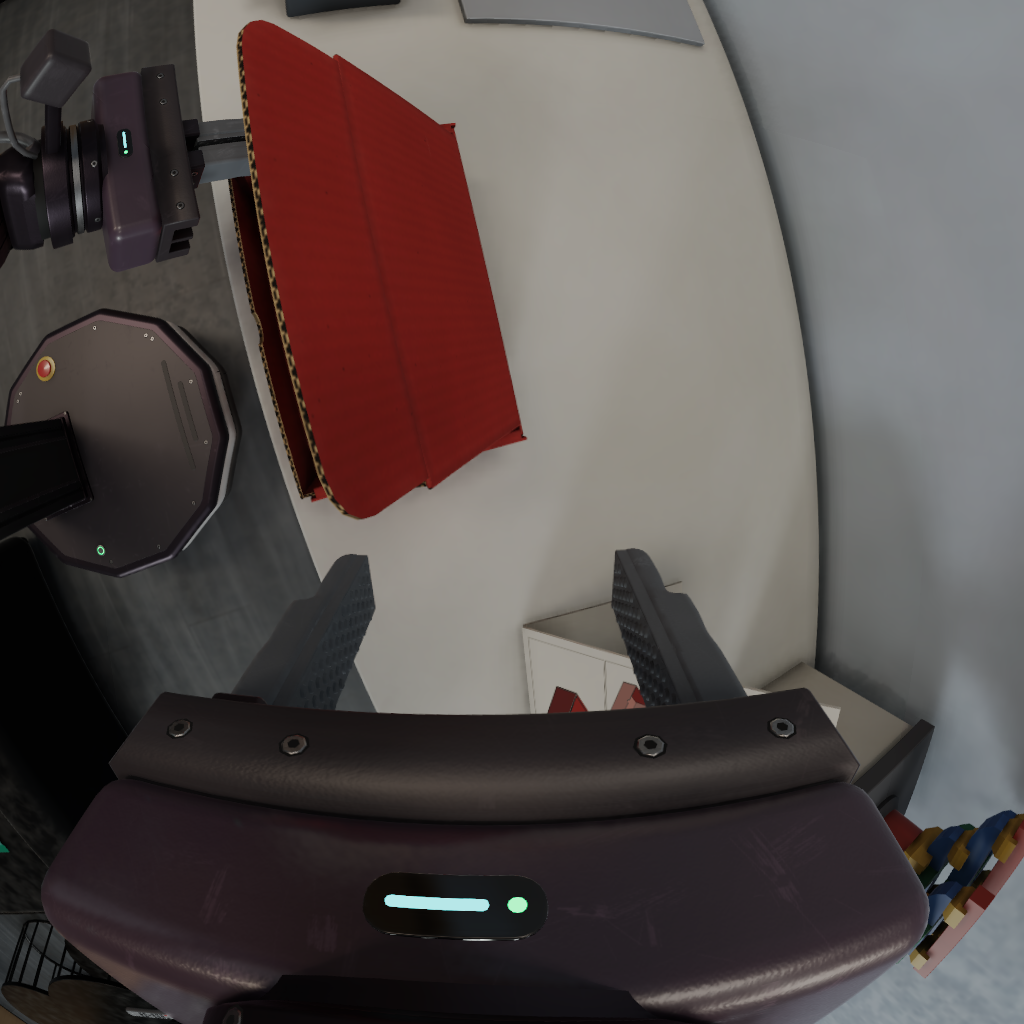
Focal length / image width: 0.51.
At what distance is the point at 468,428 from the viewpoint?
286 mm

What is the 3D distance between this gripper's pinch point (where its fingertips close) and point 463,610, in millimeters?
331

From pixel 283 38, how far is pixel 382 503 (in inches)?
8.11

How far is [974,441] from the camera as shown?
384 mm

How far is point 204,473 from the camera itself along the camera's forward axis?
2.783 ft

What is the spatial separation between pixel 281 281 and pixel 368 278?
5.7 centimetres

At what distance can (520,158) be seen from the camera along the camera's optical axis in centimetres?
40.6

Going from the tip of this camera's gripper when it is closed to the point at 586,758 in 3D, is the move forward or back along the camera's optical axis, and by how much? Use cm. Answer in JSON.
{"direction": "back", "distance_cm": 9.8}

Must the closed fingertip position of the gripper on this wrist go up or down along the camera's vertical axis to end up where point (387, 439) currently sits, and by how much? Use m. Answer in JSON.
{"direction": "up", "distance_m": 0.051}

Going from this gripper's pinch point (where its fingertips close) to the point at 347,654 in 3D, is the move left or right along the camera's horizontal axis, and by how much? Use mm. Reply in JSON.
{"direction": "left", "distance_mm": 37}

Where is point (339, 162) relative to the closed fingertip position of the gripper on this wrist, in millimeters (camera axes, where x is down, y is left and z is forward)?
(-171, 67, 18)

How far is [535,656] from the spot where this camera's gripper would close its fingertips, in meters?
0.359

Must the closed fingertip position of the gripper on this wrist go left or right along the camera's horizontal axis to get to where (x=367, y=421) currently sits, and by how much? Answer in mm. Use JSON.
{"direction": "left", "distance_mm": 49}

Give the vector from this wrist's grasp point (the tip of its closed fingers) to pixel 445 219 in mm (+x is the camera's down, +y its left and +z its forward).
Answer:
(-199, 34, 120)

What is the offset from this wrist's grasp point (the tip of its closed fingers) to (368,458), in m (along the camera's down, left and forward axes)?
(-0.042, 0.048, 0.030)

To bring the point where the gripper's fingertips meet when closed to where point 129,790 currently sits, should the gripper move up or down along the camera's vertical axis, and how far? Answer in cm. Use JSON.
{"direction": "down", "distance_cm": 1.7}

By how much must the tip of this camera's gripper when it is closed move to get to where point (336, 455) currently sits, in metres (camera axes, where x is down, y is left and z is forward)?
(-0.041, 0.054, 0.012)

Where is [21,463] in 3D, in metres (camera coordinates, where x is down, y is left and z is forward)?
(-0.075, 0.762, 0.558)

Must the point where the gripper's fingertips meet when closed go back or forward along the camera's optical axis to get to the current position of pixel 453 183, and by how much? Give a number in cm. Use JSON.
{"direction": "forward", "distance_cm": 13.7}
